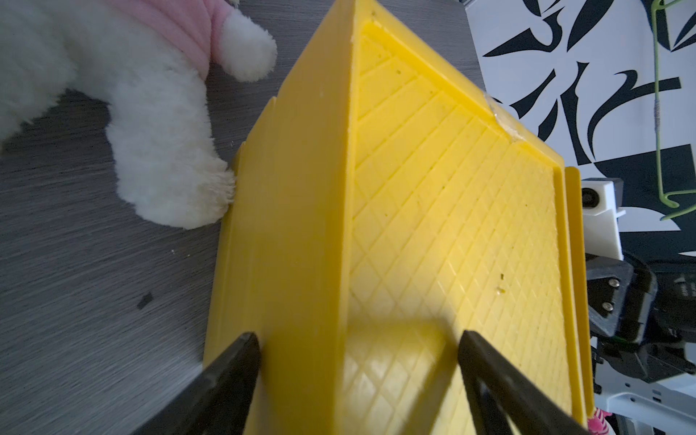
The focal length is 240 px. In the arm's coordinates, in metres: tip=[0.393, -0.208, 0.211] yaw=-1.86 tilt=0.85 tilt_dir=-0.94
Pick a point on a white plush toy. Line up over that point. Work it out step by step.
White plush toy: pixel (131, 52)
Where the gripper would land: (354, 346)
Gap right in the image ≈ -0.099 m
Gap up in the image ≈ 0.158 m
Image right, in the arm's axes = (cos(yaw), sin(yaw)) = (cos(-1.86), sin(-1.86)) = (-0.285, -0.958)
Image up, in the arm's axes = (-sin(yaw), cos(yaw)) = (0.958, -0.285)
Move = gap right · image right + gap up · image up = -0.099 · (-0.285, -0.958) + 0.158 · (0.958, -0.285) = (0.180, 0.050) m
New position = tip + move = (0.393, -0.208) + (0.180, 0.050) = (0.573, -0.158) m
Length of the move = √(0.180² + 0.050²) = 0.187 m
Lined up before the move (within 0.02 m)? 0.187 ≥ 0.02, so no
